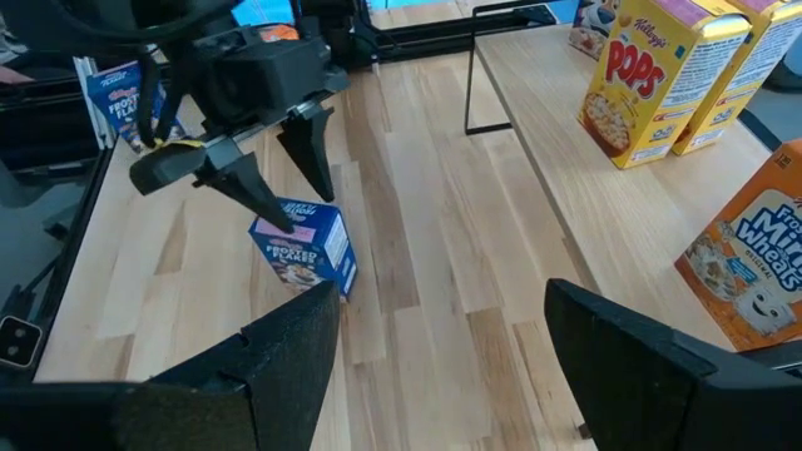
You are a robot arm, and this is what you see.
**Say whether the orange-red cereal box seen at 739,264 is less than 44 cm from the pincer tips.**
Yes.

**Estimate how far the blue cereal box seen at 310,257 sits to the left or right of the gripper tips. (in cm)**
10 to the left

**Along the direction of approach, how far does the blue cereal box seen at 310,257 lie ahead of the tips in cm? Digits only.**
24

